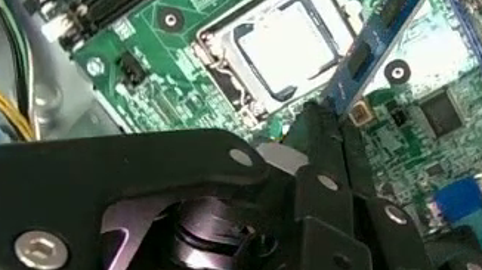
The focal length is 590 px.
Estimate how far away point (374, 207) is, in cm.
13.2
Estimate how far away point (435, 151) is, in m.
0.29
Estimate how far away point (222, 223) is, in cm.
11.4
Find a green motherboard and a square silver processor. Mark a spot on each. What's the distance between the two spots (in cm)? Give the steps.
Green motherboard: pixel (228, 47), depth ~ 26.2 cm
Square silver processor: pixel (284, 45), depth ~ 26.0 cm
Offset across the image ~ 2.5 cm
Depth offset = 26.2 - 26.0 = 0.2 cm
Straight-line distance = sqrt(offset across the image**2 + depth offset**2) = sqrt(2.5**2 + 0.2**2) = 2.5 cm
